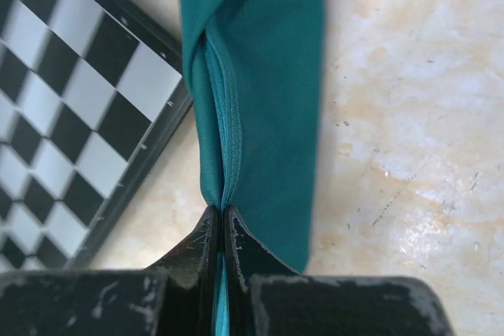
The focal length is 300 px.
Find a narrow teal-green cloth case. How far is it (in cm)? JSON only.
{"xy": [252, 43], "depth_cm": 14.8}
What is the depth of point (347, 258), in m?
0.184
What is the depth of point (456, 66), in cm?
14.7
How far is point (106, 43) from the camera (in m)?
0.196
